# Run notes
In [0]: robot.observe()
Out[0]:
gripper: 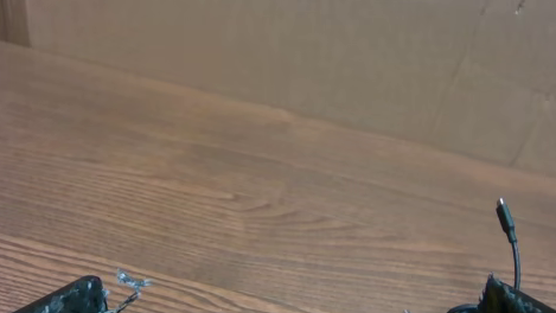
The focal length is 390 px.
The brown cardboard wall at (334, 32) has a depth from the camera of 55.8 centimetres.
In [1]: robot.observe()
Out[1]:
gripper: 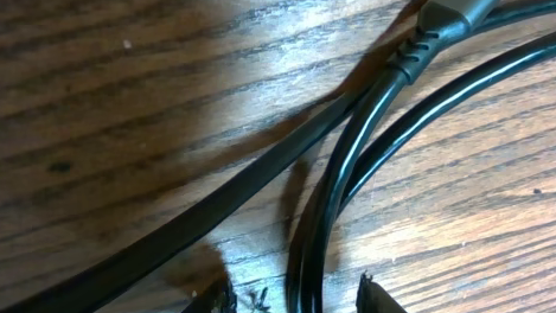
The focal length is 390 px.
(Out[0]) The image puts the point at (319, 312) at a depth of 29.5 centimetres.
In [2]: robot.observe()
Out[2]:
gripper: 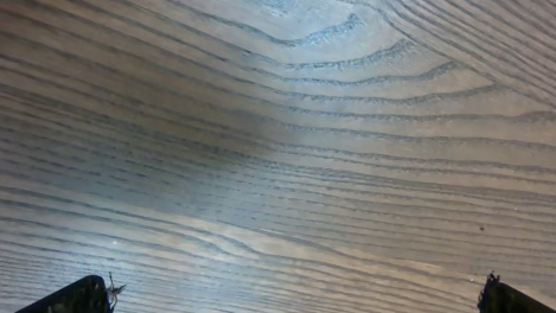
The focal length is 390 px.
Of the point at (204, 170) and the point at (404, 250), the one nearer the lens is the point at (204, 170).
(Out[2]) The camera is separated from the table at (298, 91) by 18.8 centimetres.
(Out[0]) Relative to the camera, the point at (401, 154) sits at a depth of 55.9 centimetres.
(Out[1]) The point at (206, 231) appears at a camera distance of 8.5 centimetres.
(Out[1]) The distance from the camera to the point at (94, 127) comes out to 7.5 centimetres.
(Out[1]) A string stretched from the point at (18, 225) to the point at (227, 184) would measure 4.1 centimetres.
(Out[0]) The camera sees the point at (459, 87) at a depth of 56.4 centimetres.
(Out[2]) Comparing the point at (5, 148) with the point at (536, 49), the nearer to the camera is the point at (5, 148).
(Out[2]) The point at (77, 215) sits 18.8 centimetres from the camera.
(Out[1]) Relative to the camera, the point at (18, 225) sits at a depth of 7.8 centimetres.
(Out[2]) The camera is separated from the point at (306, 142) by 19.8 centimetres.
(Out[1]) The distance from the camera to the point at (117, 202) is 8.1 centimetres.
